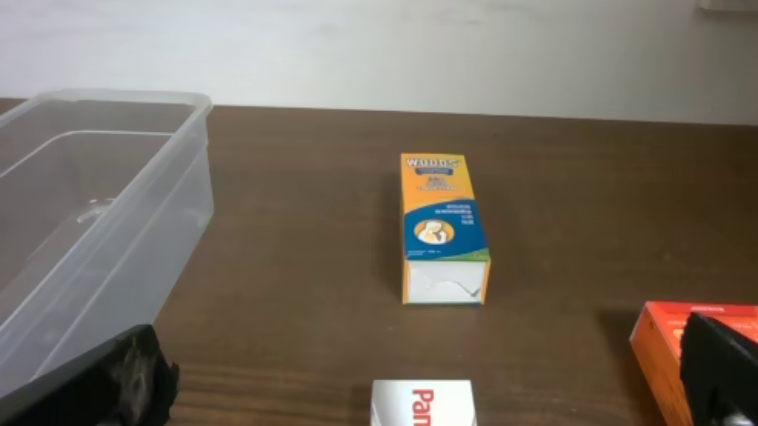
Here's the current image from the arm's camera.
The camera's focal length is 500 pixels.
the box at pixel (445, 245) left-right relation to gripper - Right.
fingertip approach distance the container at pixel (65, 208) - 27.9 cm.
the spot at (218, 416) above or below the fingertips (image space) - Below.
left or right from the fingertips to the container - Left.
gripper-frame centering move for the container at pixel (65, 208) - Left: 27.5 cm, down: 12.5 cm.
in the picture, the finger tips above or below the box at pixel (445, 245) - Below.
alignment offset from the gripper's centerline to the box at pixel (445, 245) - Right: 2.8 cm, down: 11.4 cm.
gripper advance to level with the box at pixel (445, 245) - 21.2 cm.
